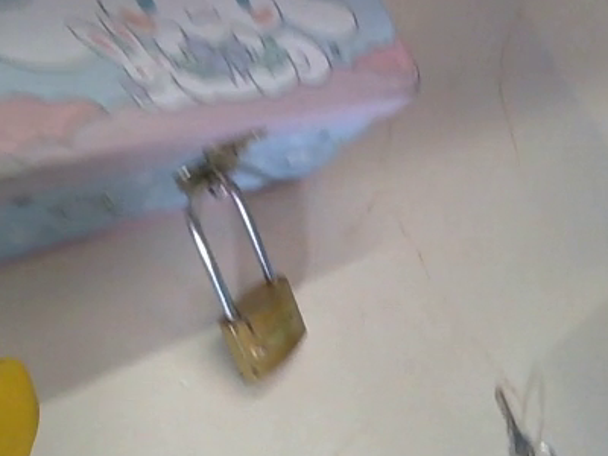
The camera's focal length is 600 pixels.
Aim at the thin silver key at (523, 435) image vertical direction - Down
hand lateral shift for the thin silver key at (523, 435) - 8.9 cm right
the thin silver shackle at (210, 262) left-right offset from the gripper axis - 4.0 cm left
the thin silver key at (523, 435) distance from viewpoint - 27.4 cm
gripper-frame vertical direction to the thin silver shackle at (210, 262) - Down
